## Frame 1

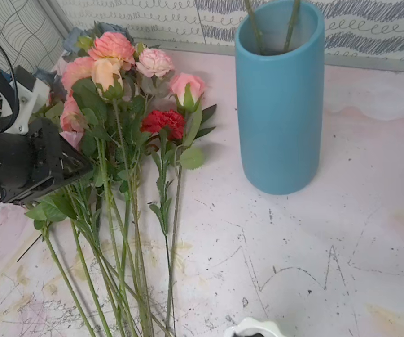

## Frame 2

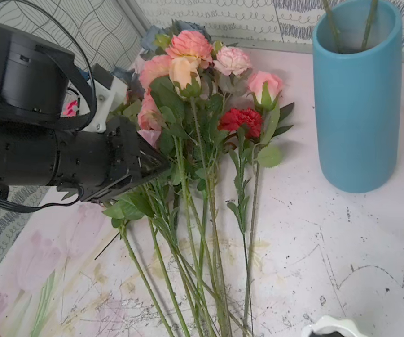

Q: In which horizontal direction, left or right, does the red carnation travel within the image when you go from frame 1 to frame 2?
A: Right
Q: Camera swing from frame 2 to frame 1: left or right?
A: Right
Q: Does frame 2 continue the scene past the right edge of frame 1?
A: No
